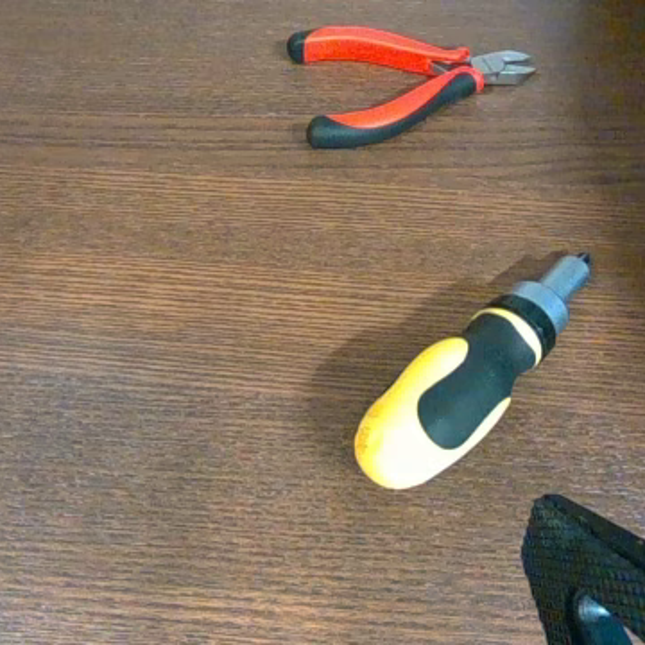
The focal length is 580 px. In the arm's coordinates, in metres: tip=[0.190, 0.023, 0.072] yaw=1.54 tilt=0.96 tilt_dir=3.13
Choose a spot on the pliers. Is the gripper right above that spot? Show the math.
Pliers: pixel (463, 72)
Where the gripper would land: (262, 581)
Error right in the image: about 0.088 m
Error up in the image: about 0.202 m
Image right, in the arm's axes = (cos(yaw), sin(yaw)) = (cos(1.54), sin(1.54)) = (0.031, 1.000)
Image up, in the arm's axes = (-sin(yaw), cos(yaw)) = (-1.000, 0.031)
Move = error right * image right + error up * image up = 0.088 * (0.031, 1.000) + 0.202 * (-1.000, 0.031) = (-0.199, 0.094) m
New position = tip + move = (0.190, 0.023) + (-0.199, 0.094) = (-0.009, 0.117) m
Distance to move = sqrt((-0.199)^2 + 0.094^2) = 0.220 m
Lined up (within 0.02 m)? 0.220 >= 0.02, so no
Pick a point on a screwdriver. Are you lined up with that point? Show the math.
Screwdriver: pixel (443, 404)
Where the gripper would land: (262, 581)
Error right in the image: about 0.052 m
Error up in the image: about 0.043 m
Image right, in the arm's axes = (cos(yaw), sin(yaw)) = (cos(1.54), sin(1.54)) = (0.031, 1.000)
Image up, in the arm's axes = (-sin(yaw), cos(yaw)) = (-1.000, 0.031)
Move = error right * image right + error up * image up = 0.052 * (0.031, 1.000) + 0.043 * (-1.000, 0.031) = (-0.041, 0.053) m
New position = tip + move = (0.190, 0.023) + (-0.041, 0.053) = (0.149, 0.076) m
Distance to move = sqrt((-0.041)^2 + 0.053^2) = 0.067 m
Lined up (within 0.02 m)? 0.067 >= 0.02, so no
